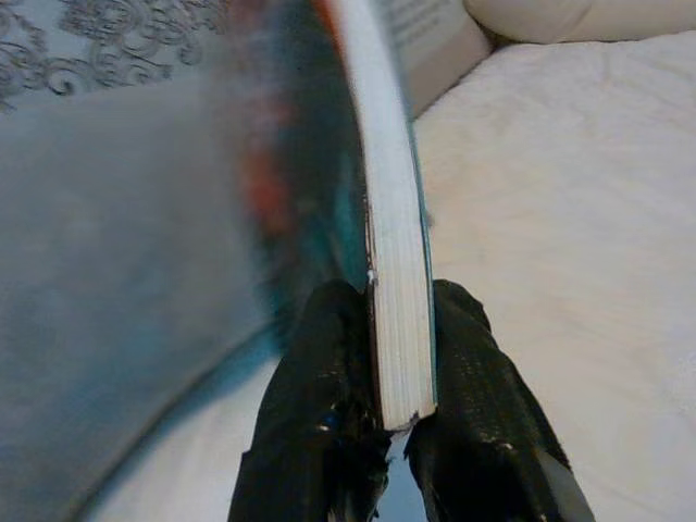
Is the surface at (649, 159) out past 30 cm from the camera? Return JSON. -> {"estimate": true}
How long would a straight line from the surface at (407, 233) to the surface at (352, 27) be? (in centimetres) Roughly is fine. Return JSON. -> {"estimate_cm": 4}
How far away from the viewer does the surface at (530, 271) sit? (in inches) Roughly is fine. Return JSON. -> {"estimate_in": 14}
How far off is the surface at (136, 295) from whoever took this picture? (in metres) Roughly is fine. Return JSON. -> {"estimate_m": 0.29}
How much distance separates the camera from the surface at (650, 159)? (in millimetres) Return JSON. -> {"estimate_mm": 445}
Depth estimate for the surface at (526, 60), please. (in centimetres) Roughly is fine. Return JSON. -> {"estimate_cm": 82}
